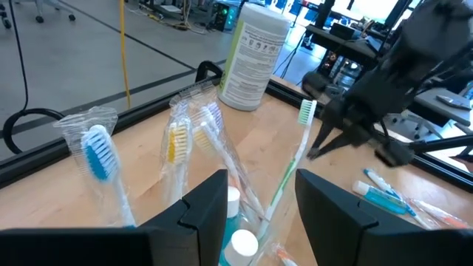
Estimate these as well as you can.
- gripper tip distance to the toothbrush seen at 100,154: 85mm.
